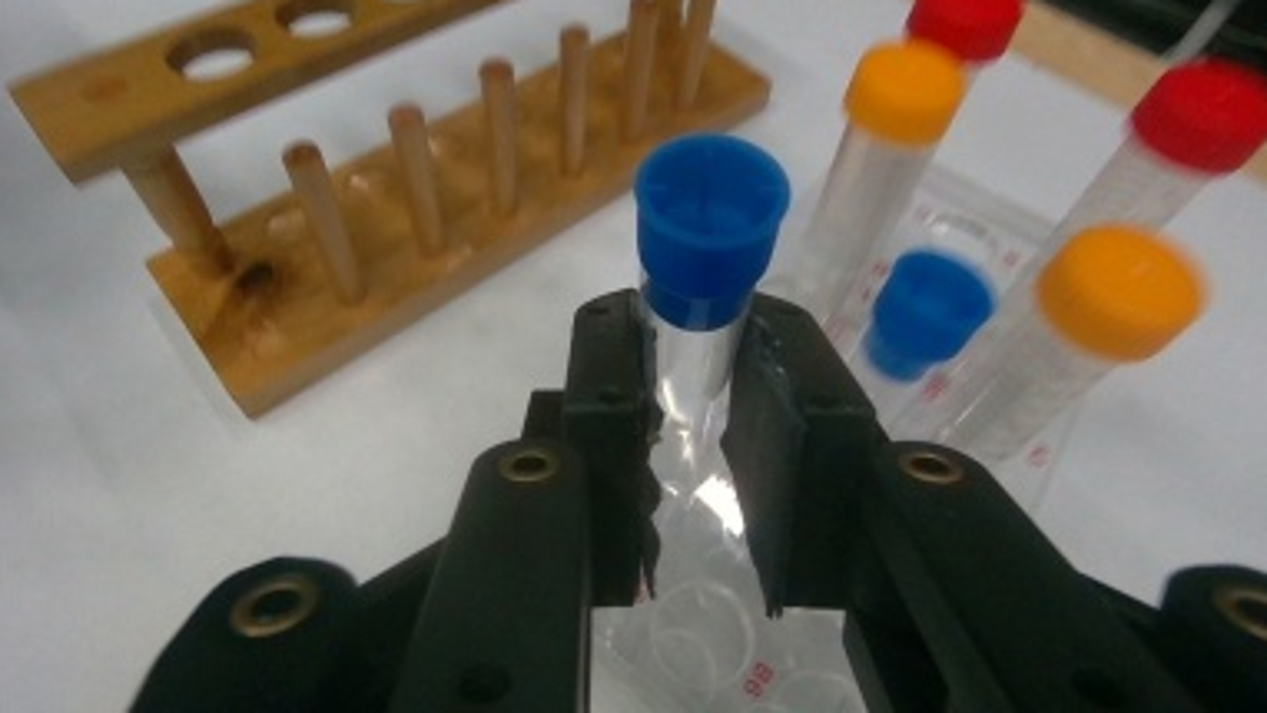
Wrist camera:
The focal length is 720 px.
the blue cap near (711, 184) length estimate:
0.8 inches
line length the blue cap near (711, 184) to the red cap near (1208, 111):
4.5 inches
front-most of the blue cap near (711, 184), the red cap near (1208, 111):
the blue cap
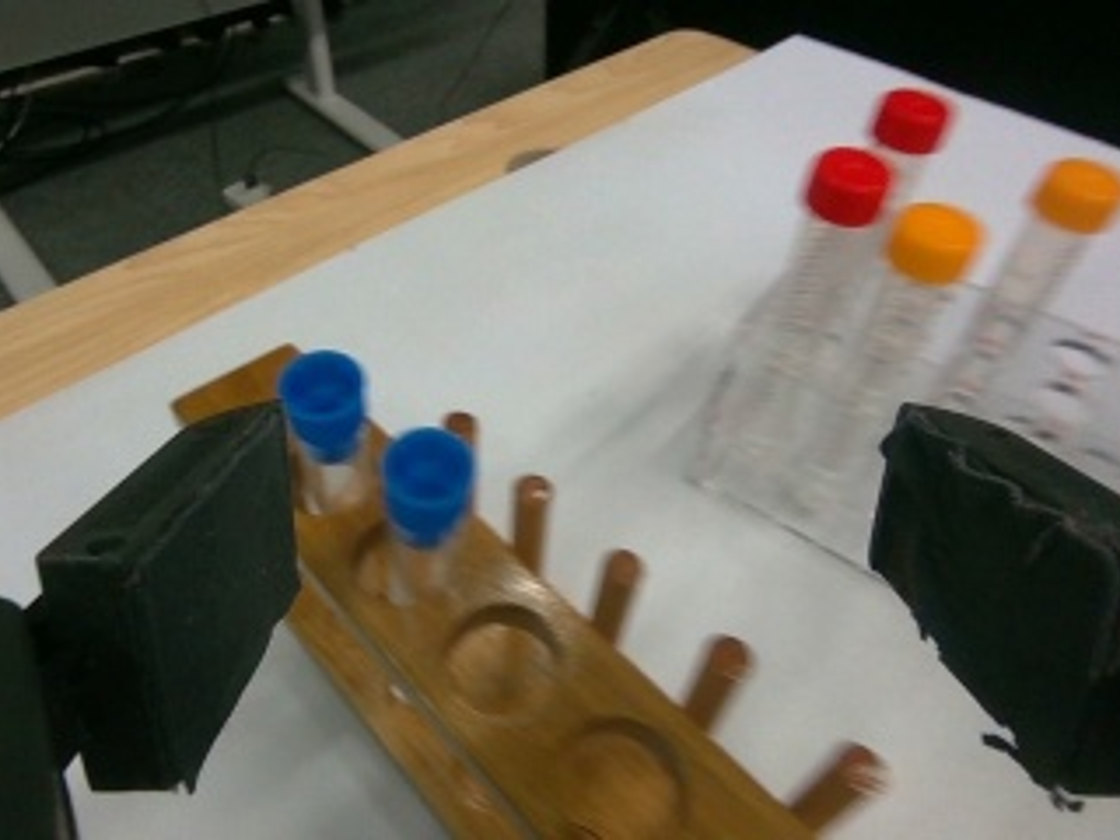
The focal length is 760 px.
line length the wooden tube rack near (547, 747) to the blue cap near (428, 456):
2.2 inches
